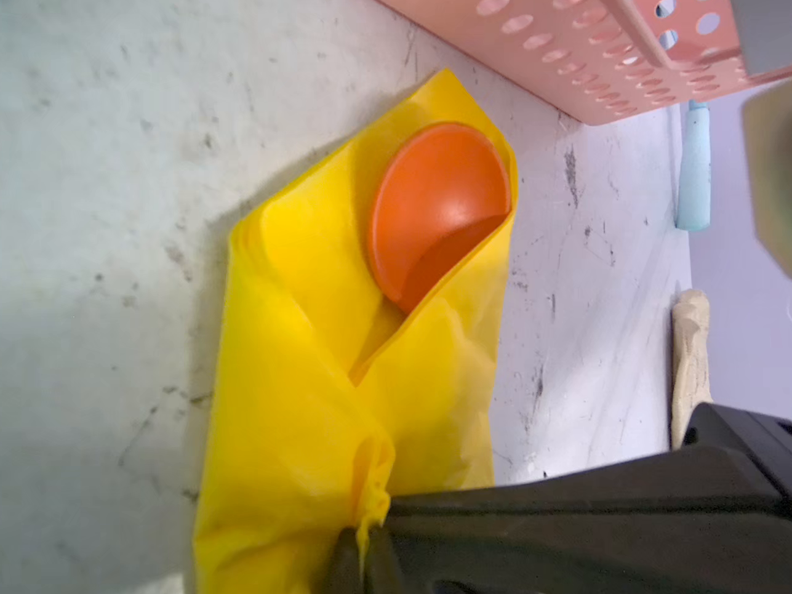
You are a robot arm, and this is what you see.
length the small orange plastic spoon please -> 4.7 cm
